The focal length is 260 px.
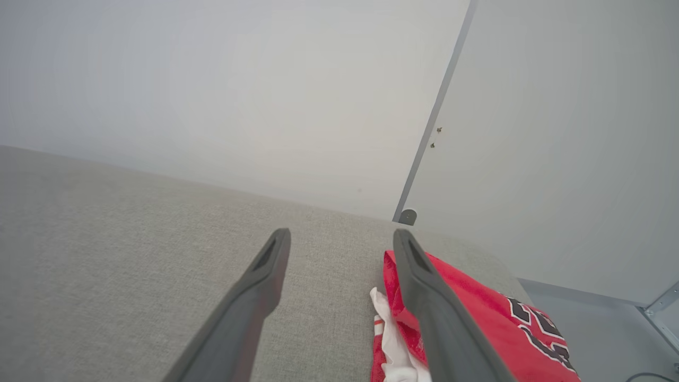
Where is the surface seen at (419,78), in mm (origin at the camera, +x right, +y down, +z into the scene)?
(155, -214, 507)

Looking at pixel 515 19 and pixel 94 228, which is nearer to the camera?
pixel 94 228

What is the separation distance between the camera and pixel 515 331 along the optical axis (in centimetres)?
26.0

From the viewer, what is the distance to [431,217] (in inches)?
30.24

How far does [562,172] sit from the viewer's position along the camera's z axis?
27.34 inches

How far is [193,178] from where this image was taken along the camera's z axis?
25.01 inches

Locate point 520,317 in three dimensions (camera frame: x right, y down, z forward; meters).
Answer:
(0.202, 0.142, 0.288)

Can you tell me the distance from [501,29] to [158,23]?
67.9 centimetres

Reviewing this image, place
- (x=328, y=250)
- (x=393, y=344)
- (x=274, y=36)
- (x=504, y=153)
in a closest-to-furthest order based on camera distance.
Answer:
(x=393, y=344) → (x=328, y=250) → (x=274, y=36) → (x=504, y=153)

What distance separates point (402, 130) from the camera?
1.837 ft

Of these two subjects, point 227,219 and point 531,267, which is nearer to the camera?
point 227,219

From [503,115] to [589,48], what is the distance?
0.223 metres

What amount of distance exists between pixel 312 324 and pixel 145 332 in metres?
0.143

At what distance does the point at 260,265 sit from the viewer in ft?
0.284

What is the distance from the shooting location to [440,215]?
0.762 metres

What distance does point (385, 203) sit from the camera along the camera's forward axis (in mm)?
646

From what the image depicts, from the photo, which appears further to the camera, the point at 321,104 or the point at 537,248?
the point at 537,248

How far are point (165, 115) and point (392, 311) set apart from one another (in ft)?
1.981

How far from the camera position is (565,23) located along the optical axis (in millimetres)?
540

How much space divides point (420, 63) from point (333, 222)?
341mm

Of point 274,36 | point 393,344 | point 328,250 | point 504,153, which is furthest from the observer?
point 504,153

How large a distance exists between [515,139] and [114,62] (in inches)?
36.47

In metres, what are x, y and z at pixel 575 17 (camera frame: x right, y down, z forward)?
(0.507, -0.368, 0.535)
